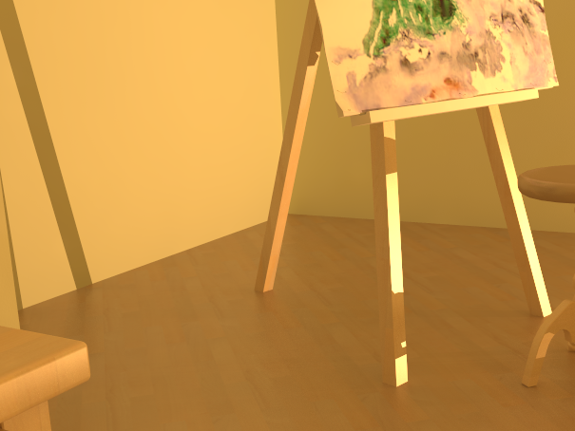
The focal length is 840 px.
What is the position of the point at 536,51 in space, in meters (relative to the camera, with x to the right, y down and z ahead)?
(0.81, -0.53, 2.74)

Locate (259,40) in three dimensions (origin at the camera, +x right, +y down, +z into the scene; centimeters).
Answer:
(-14, -91, 441)

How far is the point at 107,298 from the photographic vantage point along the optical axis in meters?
3.27

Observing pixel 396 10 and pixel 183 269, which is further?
pixel 183 269

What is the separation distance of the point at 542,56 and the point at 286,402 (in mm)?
1420

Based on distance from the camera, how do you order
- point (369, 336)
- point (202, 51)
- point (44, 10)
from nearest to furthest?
1. point (369, 336)
2. point (44, 10)
3. point (202, 51)

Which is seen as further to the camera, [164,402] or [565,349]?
[565,349]

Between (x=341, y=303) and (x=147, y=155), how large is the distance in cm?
122

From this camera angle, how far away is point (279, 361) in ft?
8.22

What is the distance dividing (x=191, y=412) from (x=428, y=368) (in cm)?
68

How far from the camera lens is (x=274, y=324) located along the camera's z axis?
2.84 meters

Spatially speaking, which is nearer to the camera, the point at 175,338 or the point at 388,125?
the point at 388,125

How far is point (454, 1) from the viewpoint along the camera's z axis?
97.6 inches

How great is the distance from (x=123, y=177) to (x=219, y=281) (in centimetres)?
64

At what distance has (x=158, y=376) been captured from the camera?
2.44m

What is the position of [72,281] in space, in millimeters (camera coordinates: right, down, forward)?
(-866, 267, 3401)

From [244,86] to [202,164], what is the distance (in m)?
0.52

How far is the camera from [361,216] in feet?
14.7

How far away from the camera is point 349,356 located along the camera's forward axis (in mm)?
2511

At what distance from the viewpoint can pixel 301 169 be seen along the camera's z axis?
4625mm

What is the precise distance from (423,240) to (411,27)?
5.65ft

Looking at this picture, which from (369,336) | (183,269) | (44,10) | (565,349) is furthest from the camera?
(183,269)

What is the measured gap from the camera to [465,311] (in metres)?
2.86
